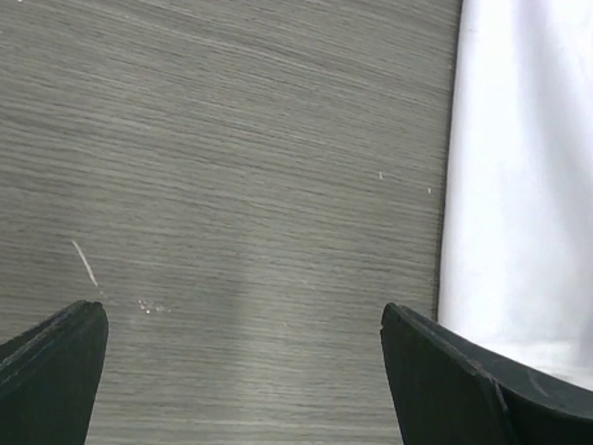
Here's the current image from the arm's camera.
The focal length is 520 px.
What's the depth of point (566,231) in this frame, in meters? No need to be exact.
0.35 m
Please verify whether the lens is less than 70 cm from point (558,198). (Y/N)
Y
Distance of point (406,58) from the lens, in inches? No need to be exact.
12 in
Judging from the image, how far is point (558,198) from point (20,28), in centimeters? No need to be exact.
33 cm
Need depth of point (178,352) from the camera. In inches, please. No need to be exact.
10 in
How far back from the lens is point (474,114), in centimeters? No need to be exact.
33 cm
